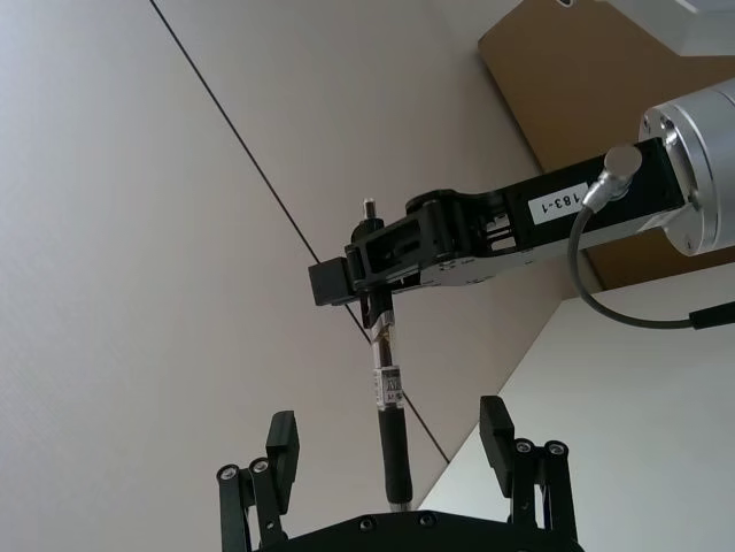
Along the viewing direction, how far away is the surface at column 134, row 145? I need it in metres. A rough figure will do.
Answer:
0.48 m
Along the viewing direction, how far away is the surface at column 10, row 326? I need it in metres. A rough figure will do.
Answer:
0.38 m
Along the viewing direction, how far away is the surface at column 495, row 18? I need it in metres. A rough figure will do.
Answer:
0.98 m
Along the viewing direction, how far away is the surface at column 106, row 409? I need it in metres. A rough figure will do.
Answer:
0.41 m
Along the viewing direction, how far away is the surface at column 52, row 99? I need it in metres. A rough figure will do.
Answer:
0.45 m
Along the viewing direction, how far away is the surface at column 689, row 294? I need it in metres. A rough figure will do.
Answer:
0.66 m
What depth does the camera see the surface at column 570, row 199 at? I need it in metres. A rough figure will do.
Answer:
0.17 m
